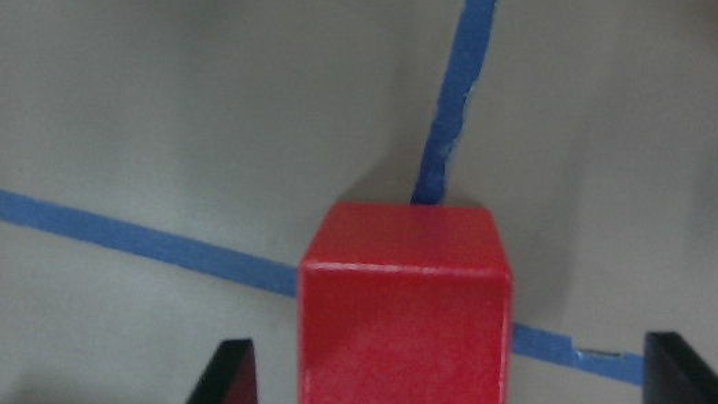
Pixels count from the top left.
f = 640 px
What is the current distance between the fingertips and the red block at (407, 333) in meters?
0.019 m
